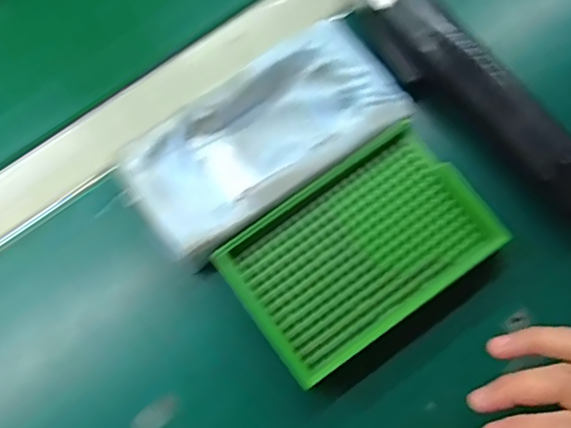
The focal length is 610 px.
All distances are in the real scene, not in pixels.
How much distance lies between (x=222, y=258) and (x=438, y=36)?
0.181 meters

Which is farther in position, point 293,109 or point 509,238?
point 293,109

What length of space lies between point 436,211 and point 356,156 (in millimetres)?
57

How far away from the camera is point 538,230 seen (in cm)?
35.3

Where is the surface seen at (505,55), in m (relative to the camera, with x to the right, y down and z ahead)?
(0.155, -0.111, 0.427)

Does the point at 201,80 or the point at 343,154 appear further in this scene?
the point at 201,80

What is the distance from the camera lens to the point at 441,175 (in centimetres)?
35.4

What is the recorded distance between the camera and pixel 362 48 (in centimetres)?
37.0

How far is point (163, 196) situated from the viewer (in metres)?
0.344

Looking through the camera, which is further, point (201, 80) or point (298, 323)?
point (201, 80)

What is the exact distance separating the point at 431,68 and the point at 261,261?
0.511 ft

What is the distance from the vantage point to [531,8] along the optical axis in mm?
408

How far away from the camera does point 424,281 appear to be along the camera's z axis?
1.117 feet

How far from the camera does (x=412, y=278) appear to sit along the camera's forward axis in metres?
0.341

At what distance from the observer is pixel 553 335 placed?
0.953 feet

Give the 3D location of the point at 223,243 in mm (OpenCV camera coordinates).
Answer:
(-35, 17, 344)

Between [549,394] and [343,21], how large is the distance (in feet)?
0.794

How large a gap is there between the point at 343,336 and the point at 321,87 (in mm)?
146

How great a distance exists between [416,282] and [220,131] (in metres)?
0.144

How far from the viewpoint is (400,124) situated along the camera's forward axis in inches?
13.89

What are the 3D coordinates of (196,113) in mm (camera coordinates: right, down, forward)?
(-52, -59, 355)
